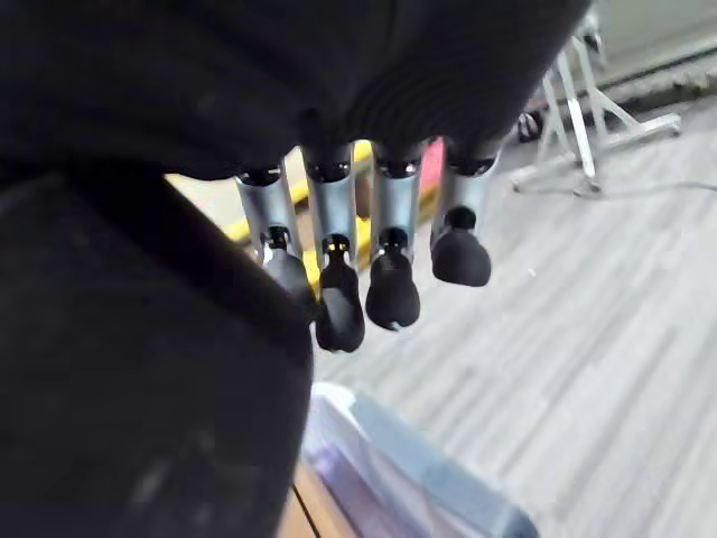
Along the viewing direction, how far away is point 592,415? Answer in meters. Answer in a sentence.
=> The depth of point 592,415 is 0.716 m.
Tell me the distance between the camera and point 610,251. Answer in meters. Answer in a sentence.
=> The depth of point 610,251 is 0.981 m.
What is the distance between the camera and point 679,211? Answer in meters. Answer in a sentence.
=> The picture puts point 679,211 at a depth of 0.982 m.
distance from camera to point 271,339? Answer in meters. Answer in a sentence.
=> From the viewpoint of this photo, point 271,339 is 0.064 m away.
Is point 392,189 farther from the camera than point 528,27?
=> yes
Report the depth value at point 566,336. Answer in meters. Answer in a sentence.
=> From the viewpoint of this photo, point 566,336 is 0.863 m away.
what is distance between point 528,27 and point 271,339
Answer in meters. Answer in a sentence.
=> The estimated distance from point 271,339 to point 528,27 is 0.069 m.
